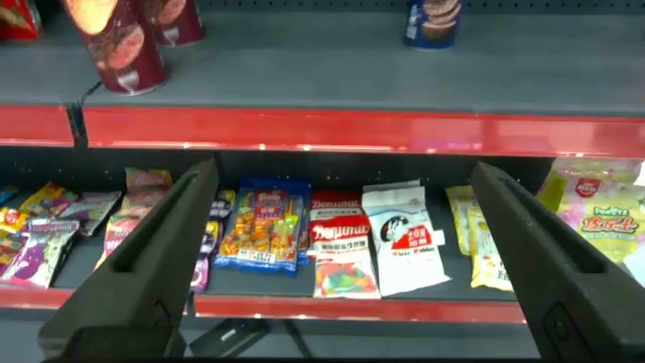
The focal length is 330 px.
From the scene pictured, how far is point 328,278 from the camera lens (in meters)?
0.639

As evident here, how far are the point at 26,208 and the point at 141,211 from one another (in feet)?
0.916

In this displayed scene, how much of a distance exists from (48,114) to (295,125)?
0.256 m

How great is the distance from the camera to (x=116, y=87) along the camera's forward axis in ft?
1.125

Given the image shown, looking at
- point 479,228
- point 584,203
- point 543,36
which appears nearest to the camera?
point 543,36

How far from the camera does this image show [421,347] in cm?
94.8

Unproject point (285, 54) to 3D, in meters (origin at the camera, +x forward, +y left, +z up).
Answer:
(0.423, 0.046, 0.169)

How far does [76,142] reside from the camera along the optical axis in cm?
35.0

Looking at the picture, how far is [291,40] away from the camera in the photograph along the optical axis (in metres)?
0.458

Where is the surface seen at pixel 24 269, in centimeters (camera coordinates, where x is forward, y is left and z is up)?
(66.8, 60.1, -16.7)

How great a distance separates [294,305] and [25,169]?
76.8 cm

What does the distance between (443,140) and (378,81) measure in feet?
0.326

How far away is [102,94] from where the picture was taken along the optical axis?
351mm

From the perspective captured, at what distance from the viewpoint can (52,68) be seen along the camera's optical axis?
40.2cm

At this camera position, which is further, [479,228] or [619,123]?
[479,228]

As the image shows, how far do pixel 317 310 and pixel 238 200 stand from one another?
29.6cm

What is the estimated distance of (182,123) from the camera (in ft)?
1.103

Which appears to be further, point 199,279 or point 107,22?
point 199,279

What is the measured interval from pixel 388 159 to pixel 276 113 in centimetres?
47.7

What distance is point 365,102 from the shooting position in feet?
1.093

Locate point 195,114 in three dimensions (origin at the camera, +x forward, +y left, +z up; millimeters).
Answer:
(333, 128, 73)

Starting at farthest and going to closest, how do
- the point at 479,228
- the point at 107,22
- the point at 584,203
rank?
the point at 479,228 > the point at 584,203 > the point at 107,22

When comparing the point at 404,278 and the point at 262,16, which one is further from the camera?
the point at 404,278
